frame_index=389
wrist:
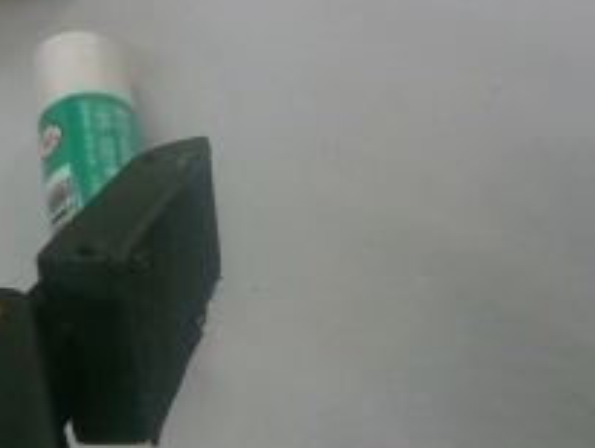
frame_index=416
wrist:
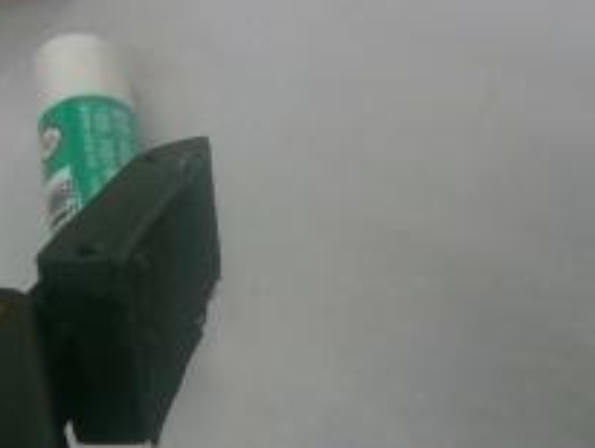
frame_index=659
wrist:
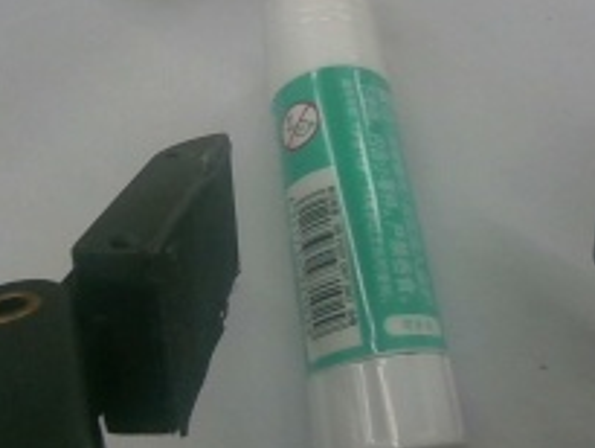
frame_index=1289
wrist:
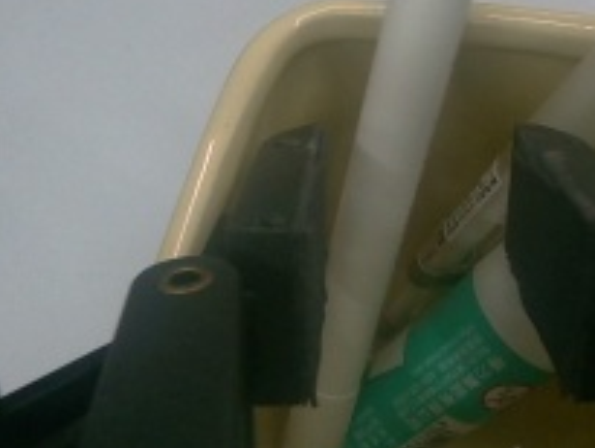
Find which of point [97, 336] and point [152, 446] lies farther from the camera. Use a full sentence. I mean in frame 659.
Of the two, point [97, 336] and point [152, 446], the farther is point [152, 446].
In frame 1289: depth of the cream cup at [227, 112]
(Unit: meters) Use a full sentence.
From where the picture was taken, the cream cup at [227, 112] is about 0.100m away.
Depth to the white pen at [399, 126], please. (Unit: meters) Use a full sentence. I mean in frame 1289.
Along the camera's viewing axis, the white pen at [399, 126] is 0.090m out.
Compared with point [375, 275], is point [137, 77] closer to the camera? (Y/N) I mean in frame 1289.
N
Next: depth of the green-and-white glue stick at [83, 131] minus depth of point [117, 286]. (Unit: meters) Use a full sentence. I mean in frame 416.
Relative to the camera, the green-and-white glue stick at [83, 131] is deeper than point [117, 286] by 0.090m.
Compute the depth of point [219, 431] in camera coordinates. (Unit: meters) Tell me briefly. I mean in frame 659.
The camera sees point [219, 431] at a depth of 0.124m.
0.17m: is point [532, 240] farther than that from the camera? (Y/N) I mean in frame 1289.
N
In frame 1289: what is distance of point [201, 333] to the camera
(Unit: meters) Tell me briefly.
The camera is separated from point [201, 333] by 0.065m.
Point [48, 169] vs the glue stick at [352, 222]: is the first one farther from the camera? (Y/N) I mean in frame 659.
Y
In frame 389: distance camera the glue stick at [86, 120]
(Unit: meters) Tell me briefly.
The glue stick at [86, 120] sits 0.164m from the camera.
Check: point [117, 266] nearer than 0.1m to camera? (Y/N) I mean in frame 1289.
N
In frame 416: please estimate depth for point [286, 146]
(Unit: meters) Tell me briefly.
Point [286, 146] has a depth from the camera of 0.176m.
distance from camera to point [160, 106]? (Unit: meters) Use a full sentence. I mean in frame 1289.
The distance from the camera to point [160, 106] comes out to 0.248m.
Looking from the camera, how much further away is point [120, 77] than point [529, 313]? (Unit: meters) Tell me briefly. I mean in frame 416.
Relative to point [529, 313], point [120, 77] is further back by 0.044m.
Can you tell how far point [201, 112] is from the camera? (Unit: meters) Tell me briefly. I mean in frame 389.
The depth of point [201, 112] is 0.189m.
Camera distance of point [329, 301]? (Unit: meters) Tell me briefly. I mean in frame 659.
From the lens, point [329, 301] is about 0.104m away.
